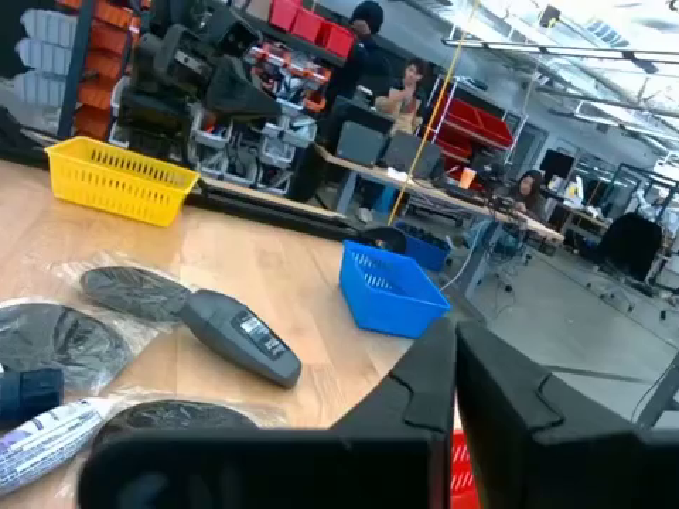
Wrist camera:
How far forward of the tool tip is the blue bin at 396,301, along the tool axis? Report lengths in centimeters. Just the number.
37.7
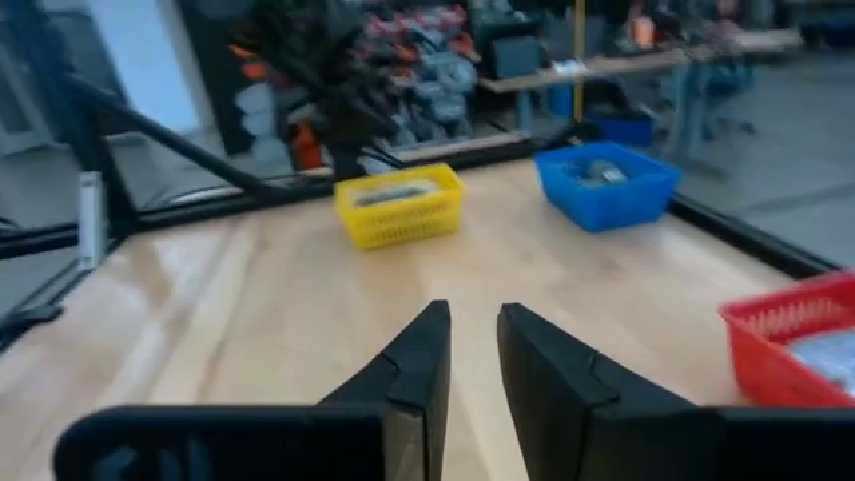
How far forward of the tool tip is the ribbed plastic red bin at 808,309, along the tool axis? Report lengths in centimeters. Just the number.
14.1
